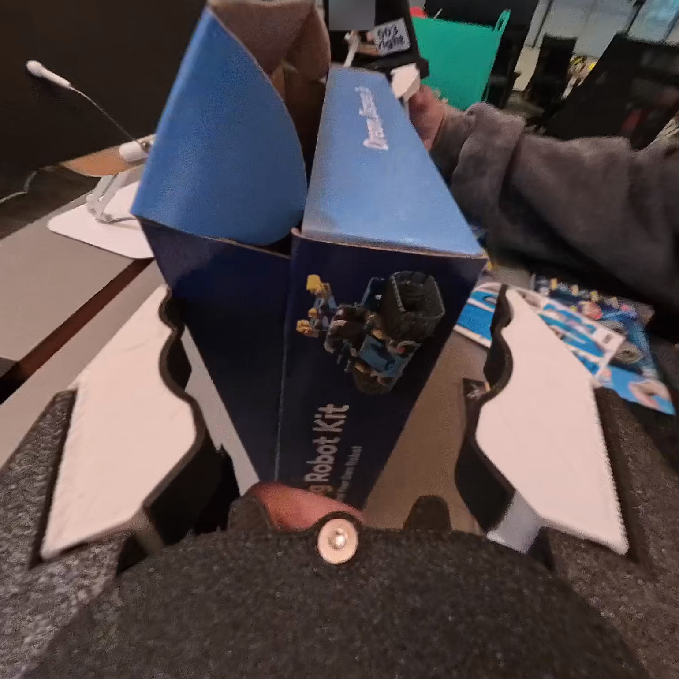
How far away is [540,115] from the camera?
389.4cm

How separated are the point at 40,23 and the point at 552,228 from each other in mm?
568

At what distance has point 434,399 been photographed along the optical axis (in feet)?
1.110

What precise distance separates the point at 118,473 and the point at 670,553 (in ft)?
0.299

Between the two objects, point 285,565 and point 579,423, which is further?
point 579,423

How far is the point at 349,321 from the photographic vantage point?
4.54 inches

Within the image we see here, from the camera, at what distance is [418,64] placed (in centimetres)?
34.3

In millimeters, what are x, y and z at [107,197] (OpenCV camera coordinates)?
(-283, -177, 427)

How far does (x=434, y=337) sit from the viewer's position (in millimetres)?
119

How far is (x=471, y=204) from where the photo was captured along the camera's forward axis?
479 mm

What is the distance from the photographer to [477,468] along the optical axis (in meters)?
0.072

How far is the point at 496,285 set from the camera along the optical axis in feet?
1.550

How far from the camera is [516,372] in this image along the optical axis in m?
0.088

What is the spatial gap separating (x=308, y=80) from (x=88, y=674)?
24.1cm

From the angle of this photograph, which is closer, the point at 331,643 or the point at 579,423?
the point at 331,643

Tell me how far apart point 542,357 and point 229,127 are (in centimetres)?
10.0

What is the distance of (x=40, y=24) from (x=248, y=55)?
33.2 centimetres

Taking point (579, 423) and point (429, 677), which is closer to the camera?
point (429, 677)

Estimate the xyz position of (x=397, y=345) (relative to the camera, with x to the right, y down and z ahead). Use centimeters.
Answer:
(2.0, 0.1, 11.9)

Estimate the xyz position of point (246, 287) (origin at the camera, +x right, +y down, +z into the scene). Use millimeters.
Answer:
(-29, -17, 111)

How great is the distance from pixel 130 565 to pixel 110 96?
1.349 ft
